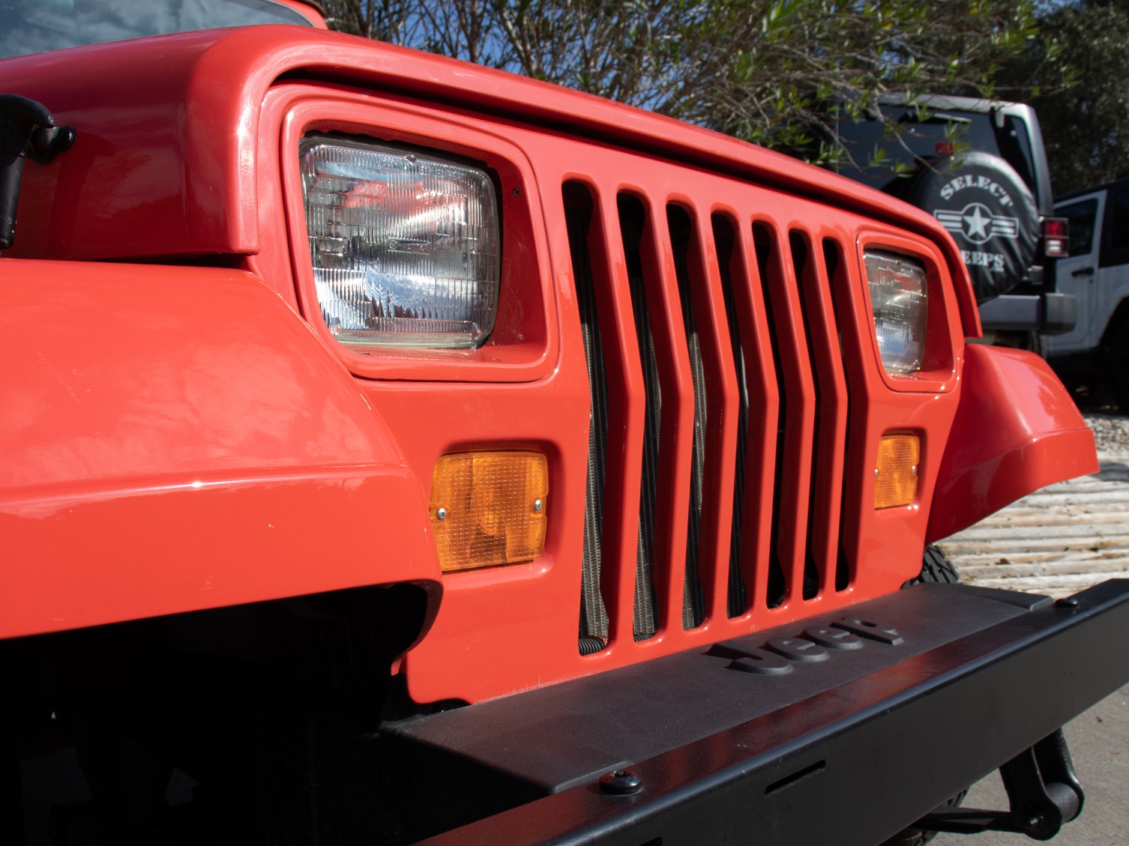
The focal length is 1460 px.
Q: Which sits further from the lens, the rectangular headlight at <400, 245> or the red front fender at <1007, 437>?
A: the red front fender
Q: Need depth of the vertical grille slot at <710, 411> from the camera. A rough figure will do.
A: 5ft
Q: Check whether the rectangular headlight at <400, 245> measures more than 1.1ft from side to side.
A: no
